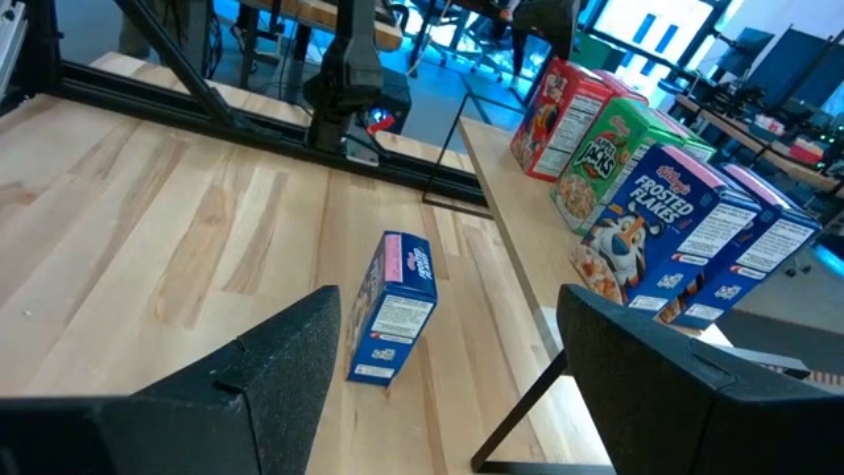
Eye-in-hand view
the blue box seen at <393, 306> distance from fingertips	21.8 cm
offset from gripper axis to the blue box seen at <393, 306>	left by 2.9 cm and down by 10.9 cm
